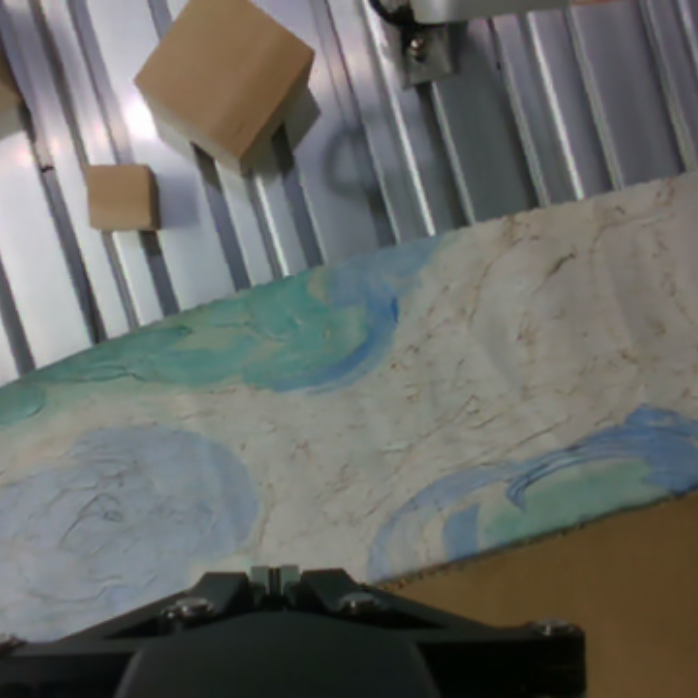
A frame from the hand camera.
Question: How wide is the tiny light-tan block at x=123, y=196 from the gripper's point of view? A rough figure will do.
Answer: approximately 32 mm

